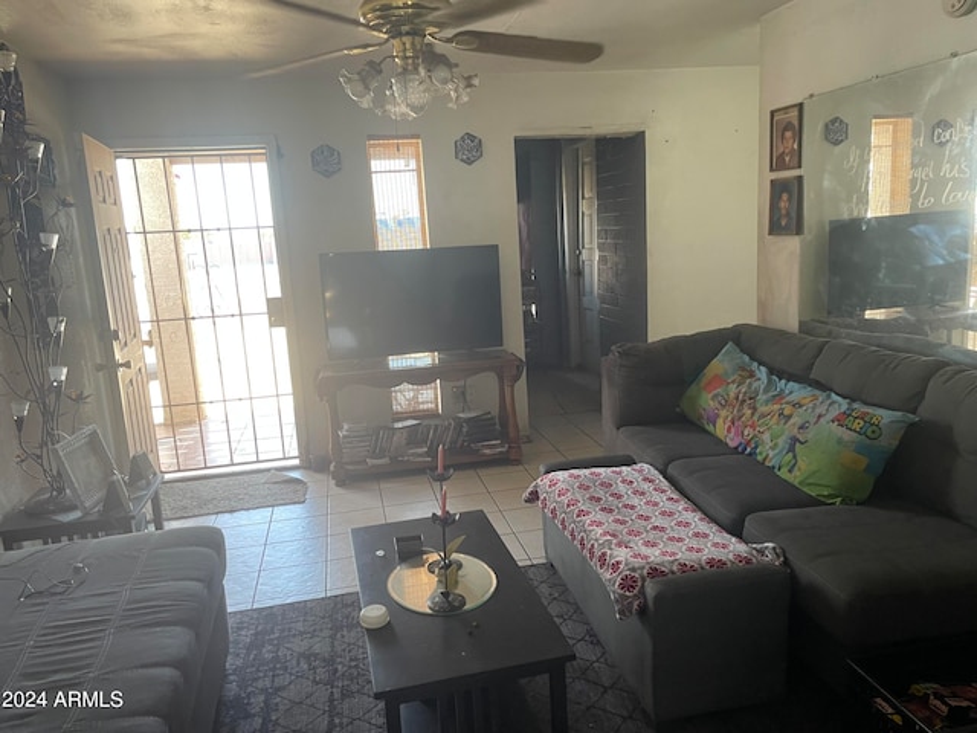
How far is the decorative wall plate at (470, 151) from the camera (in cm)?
446.9
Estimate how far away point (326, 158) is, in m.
4.301
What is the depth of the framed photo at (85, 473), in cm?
279.9
